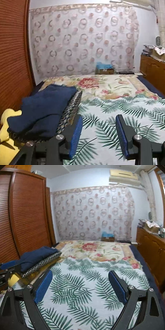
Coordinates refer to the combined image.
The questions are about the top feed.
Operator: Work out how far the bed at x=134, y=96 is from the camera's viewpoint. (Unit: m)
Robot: 0.810
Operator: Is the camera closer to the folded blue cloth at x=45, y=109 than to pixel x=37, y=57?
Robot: Yes.
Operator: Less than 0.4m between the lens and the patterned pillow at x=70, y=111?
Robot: Yes.
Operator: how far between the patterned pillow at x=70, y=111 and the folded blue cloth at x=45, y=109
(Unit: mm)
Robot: 72
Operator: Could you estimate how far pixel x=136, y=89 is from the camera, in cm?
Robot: 104.4
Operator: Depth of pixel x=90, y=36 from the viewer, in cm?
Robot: 188.9
